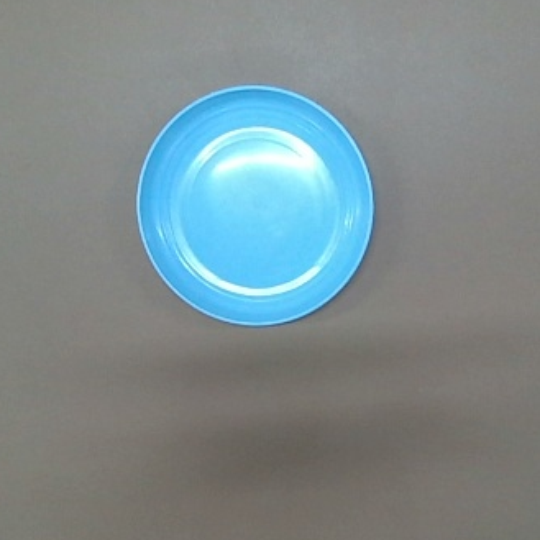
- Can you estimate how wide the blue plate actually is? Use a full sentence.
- The real-world width of the blue plate is close to 19.7 centimetres.
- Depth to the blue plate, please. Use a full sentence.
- The z-distance from the camera to the blue plate is 54.5 centimetres.
